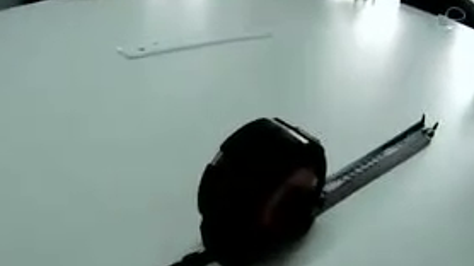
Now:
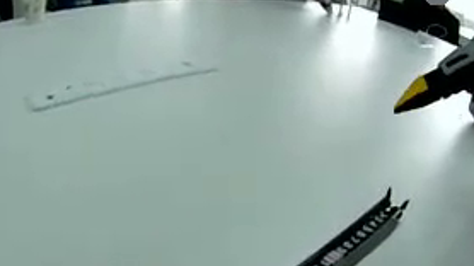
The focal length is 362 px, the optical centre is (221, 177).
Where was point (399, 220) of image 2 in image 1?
[431, 139]
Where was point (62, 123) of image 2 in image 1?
[152, 69]
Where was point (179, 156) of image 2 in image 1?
[257, 92]
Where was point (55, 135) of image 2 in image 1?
[150, 76]
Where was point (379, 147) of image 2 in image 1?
[404, 104]
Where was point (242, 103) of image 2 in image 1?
[297, 60]
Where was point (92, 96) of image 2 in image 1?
[171, 51]
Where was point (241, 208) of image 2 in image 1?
[312, 126]
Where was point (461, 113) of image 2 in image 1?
out of view
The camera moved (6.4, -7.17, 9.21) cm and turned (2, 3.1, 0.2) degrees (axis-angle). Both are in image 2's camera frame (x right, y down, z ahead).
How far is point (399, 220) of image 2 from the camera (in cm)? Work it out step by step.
Match in image 1: (431, 139)
Lens distortion: too large to triangulate
Depth ~ 32.3 cm
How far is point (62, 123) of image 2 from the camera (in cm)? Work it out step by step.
Match in image 1: (152, 69)
Lens distortion: too large to triangulate
Depth ~ 39.5 cm
